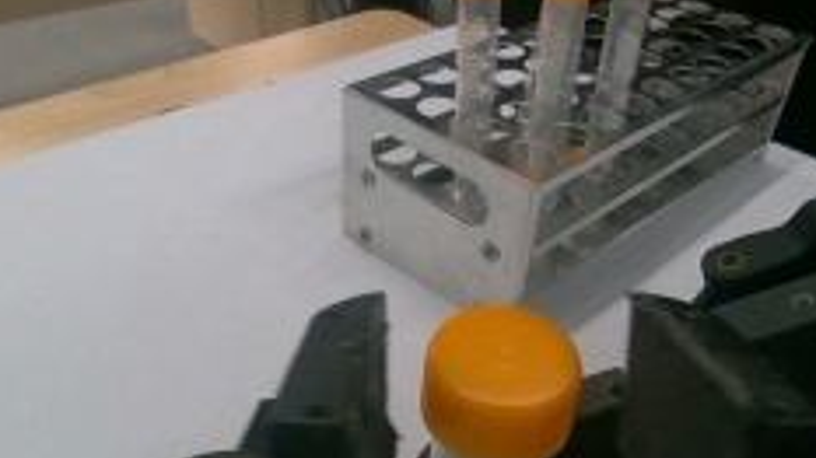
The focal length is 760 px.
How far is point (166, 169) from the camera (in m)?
0.390
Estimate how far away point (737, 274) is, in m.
0.127
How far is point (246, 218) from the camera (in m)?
0.362
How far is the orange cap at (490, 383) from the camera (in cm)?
9.1
